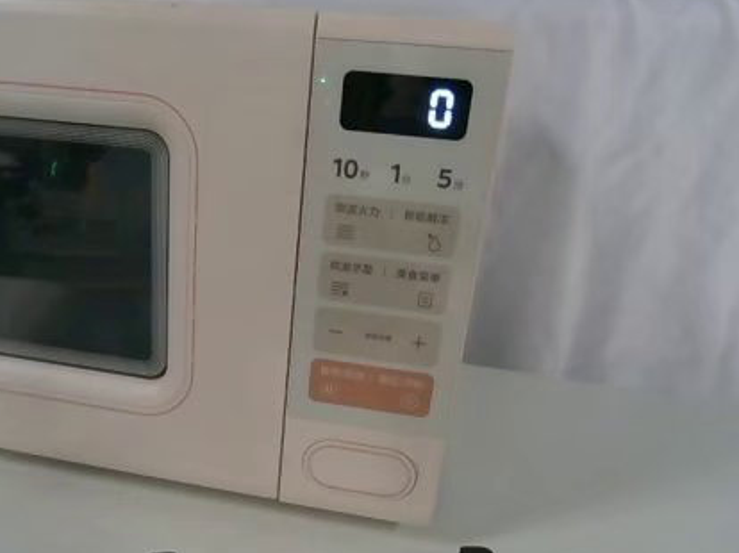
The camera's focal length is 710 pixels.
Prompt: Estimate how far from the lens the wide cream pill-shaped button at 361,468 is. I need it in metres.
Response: Roughly 0.352 metres from the viewpoint.

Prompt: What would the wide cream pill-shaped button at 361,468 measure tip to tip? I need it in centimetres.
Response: It's 5.7 centimetres long.

